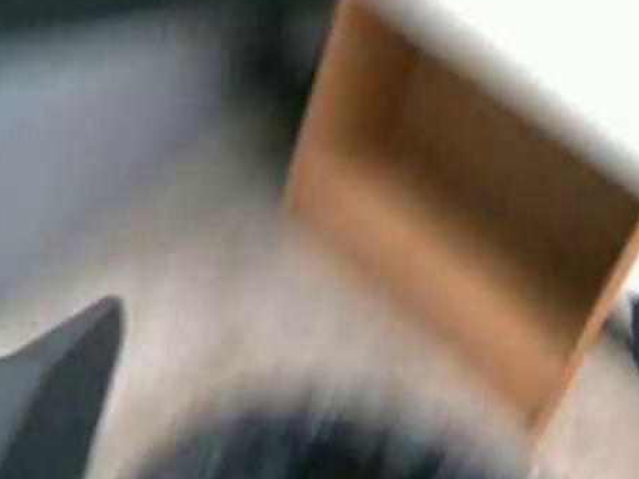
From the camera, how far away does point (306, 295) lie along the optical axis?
2.674 ft

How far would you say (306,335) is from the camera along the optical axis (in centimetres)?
76.8

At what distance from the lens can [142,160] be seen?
0.83 meters

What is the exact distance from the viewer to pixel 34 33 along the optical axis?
0.59m

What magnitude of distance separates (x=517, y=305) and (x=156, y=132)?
460 millimetres

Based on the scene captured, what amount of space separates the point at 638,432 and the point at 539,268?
20.5 centimetres

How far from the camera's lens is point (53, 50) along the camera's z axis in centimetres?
60.9

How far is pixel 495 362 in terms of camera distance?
0.85 meters

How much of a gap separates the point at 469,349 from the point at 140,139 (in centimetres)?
43.7

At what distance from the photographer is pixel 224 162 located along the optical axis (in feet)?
3.06

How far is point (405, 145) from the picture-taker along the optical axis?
1.05 metres

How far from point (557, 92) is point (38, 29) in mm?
501

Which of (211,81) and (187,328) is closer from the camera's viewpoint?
(187,328)

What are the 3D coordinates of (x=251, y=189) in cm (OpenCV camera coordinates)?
(-8.8, -4.7, 91.5)

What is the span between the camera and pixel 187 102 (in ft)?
2.88

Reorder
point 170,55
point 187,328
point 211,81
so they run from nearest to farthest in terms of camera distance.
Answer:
1. point 187,328
2. point 170,55
3. point 211,81

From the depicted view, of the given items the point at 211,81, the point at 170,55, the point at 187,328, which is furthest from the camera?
the point at 211,81

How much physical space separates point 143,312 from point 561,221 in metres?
0.63

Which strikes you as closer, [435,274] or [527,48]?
[527,48]

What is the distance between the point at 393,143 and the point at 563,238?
27.0 centimetres

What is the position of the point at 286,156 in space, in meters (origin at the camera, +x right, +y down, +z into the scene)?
(-0.046, -0.086, 1.003)

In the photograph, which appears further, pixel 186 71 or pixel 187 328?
pixel 186 71

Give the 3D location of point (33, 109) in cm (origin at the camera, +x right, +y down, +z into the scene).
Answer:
(-24.9, -8.4, 61.3)
